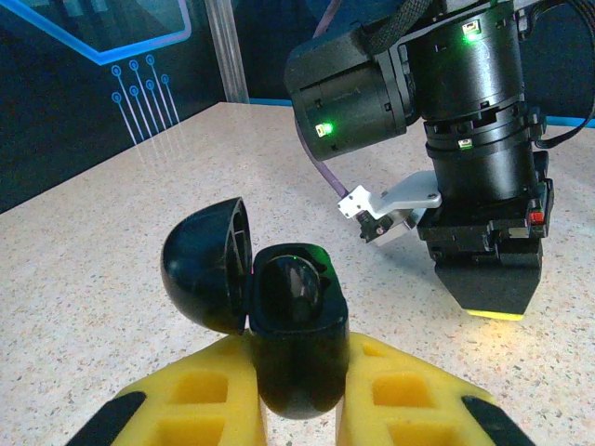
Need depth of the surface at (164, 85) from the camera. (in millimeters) Roughly 689 mm from the viewpoint.
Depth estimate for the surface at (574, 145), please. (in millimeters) 461 mm.
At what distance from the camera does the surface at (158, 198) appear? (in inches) Somewhere near 19 in.
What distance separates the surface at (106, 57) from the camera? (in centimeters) Roughly 59 cm.
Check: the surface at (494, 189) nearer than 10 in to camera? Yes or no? yes
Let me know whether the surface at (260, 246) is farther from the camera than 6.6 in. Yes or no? yes
